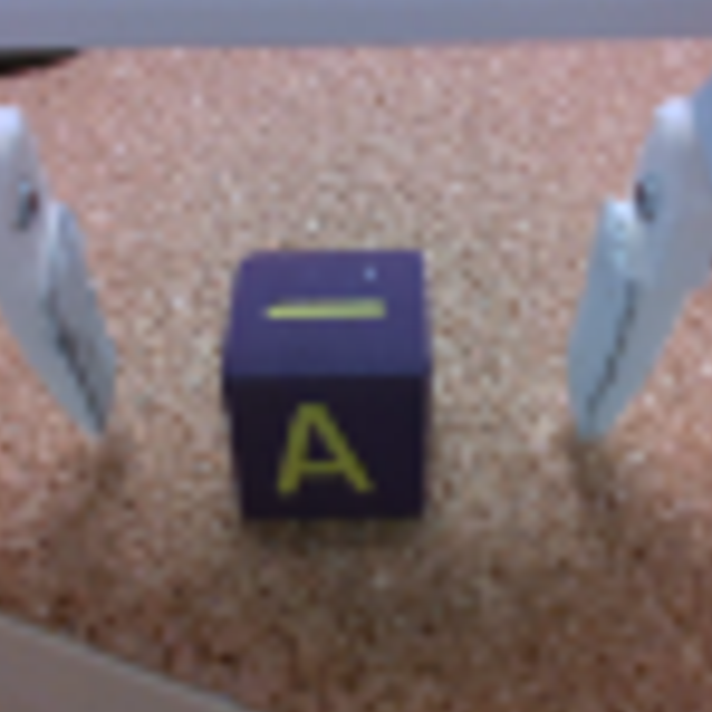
In camera coordinates, the spot at pixel (4, 408) has a depth of 209 millimeters.
The photo places the dark blue cube located at (331, 380) at a depth of 162 millimeters.
In this image, the depth of the spot at pixel (370, 168) is roughly 275 millimeters.
The range from the camera to the spot at pixel (158, 485) is 191 millimeters.
Of the spot at pixel (380, 187) and the spot at pixel (178, 447), the one with the larger depth is the spot at pixel (380, 187).
